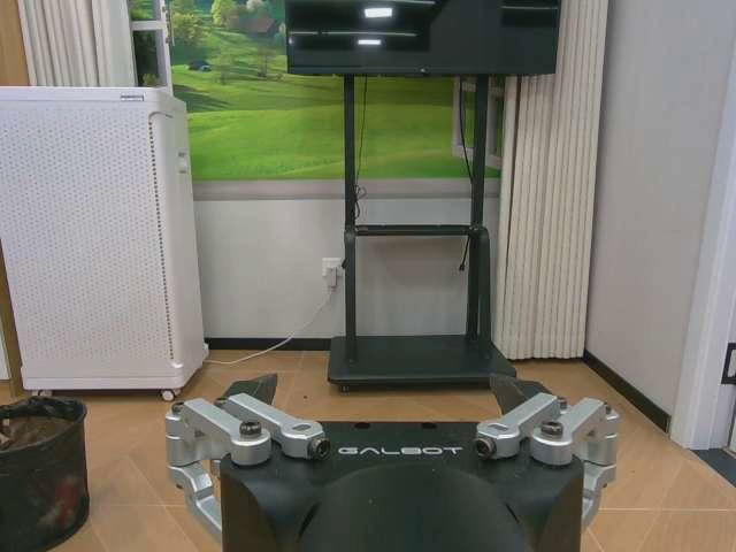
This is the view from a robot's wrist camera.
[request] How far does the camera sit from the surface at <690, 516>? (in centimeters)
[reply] Around 106.5 cm.
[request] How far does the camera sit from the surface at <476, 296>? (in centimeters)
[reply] Around 192.6 cm.
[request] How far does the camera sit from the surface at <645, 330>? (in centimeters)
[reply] Around 153.7 cm.
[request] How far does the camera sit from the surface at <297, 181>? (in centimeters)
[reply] Around 193.6 cm.
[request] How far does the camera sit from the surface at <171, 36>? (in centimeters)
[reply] Around 180.5 cm.
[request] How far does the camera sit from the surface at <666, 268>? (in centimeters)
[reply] Around 142.2 cm.
